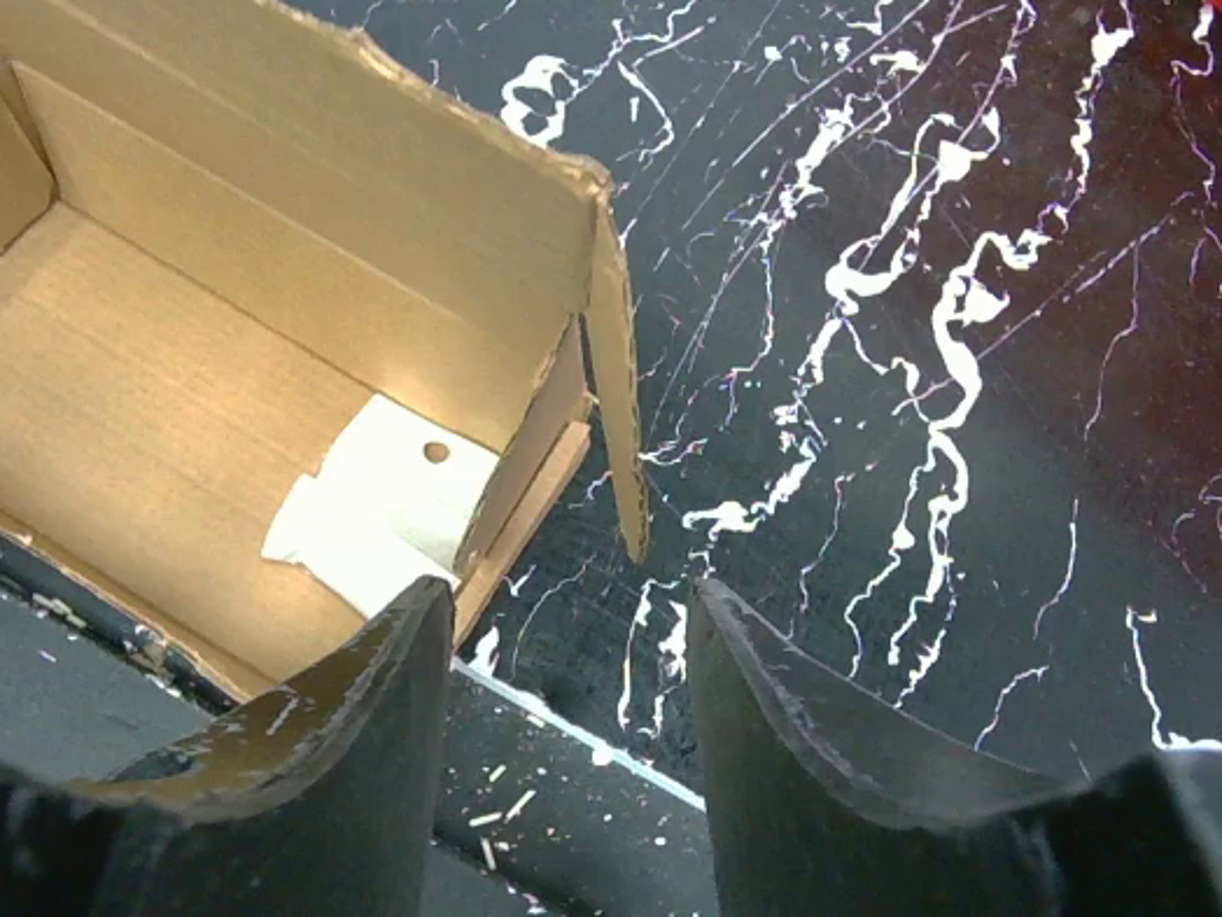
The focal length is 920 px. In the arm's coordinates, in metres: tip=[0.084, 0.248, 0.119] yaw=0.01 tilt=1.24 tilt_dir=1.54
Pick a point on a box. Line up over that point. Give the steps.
Box: pixel (178, 225)
Spot straight below the gripper: (530, 705)
Offset right in the picture ≈ -0.102 m
Offset up in the picture ≈ 0.125 m
Picture right, in the arm's axes = (cos(yaw), sin(yaw)) = (cos(0.01), sin(0.01)) = (1.000, 0.010)
Picture up, in the arm's axes = (-sin(yaw), cos(yaw)) = (-0.010, 1.000)
Move = offset right * picture right + offset up * picture up = -0.102 * (1.000, 0.010) + 0.125 * (-0.010, 1.000) = (-0.103, 0.124) m
Goal = tip + move = (0.084, 0.248) + (-0.103, 0.124) = (-0.019, 0.372) m
Length of the move = sqrt((-0.103)^2 + 0.124^2) = 0.161 m
Lined up already (within 0.02 m)? 0.161 >= 0.02, so no
